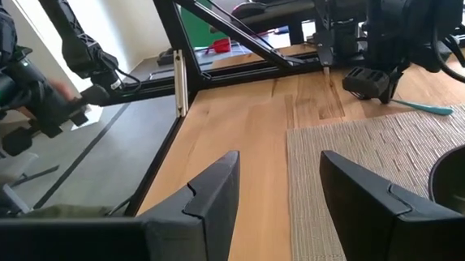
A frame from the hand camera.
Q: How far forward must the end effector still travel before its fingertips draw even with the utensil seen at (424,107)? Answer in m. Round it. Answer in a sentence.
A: The gripper's remaining advance to be level with the utensil seen at (424,107) is 0.30 m.
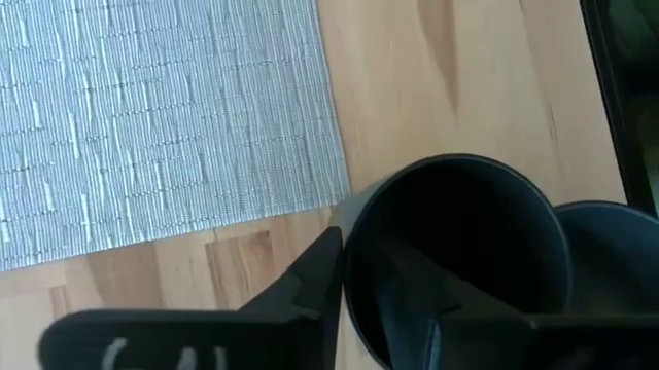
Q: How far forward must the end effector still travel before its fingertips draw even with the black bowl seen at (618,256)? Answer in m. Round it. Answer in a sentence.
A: The gripper's remaining advance to be level with the black bowl seen at (618,256) is 0.09 m.
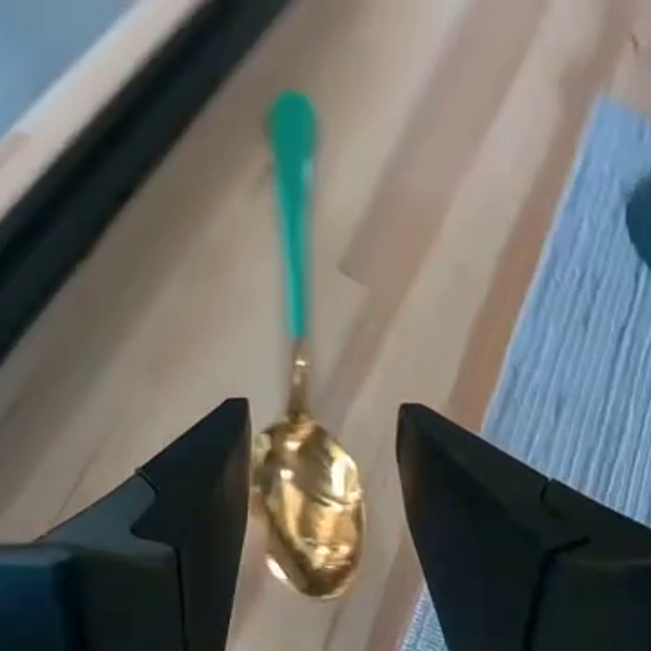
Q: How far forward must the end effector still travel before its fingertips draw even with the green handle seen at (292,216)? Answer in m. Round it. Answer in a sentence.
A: The gripper's remaining advance to be level with the green handle seen at (292,216) is 0.10 m.
